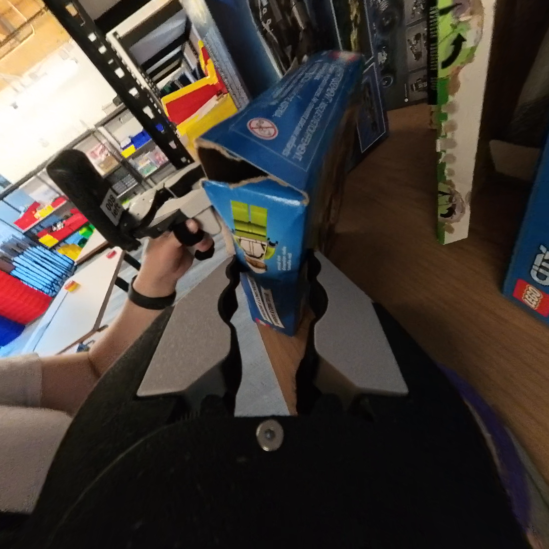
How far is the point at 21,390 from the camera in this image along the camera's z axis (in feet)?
1.037

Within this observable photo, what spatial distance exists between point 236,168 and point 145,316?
13.47 inches

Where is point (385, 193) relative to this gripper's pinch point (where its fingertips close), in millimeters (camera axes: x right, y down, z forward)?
(136, -85, 126)

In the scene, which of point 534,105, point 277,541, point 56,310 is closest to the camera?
point 277,541

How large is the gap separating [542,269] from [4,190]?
6.851m

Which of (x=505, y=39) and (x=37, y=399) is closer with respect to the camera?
(x=505, y=39)

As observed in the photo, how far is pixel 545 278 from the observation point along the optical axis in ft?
0.400

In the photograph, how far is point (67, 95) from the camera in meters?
4.148

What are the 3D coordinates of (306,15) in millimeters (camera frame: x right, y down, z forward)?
(32, -257, 229)

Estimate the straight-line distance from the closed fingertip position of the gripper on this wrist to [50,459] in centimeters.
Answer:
33.7

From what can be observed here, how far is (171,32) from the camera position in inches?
80.32

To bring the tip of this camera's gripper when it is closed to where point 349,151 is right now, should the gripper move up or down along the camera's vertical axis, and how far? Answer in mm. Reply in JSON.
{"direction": "up", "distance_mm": 94}

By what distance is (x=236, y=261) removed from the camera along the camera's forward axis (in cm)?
12.7

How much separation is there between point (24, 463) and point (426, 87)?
700mm

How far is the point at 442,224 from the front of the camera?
0.188m

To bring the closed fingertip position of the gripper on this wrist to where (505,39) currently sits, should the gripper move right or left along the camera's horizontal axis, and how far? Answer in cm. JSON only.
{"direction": "right", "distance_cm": 14.5}

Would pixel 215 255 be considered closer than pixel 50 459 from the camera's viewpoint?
No

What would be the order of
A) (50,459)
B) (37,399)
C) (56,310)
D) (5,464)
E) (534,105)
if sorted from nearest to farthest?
(534,105) → (5,464) → (50,459) → (37,399) → (56,310)

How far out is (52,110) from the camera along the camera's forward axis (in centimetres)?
419.6

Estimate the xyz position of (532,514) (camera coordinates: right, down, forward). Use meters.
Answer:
(0.111, 0.104, 0.099)

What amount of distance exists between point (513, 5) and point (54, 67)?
650.8cm

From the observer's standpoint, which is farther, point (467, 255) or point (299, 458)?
point (467, 255)

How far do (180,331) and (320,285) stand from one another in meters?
0.060

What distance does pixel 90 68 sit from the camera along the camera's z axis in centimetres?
405.0

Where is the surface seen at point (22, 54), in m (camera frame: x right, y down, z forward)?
(-4.167, -3.642, 3.808)

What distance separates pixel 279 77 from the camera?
0.241 m

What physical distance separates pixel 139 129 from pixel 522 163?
622.3 cm
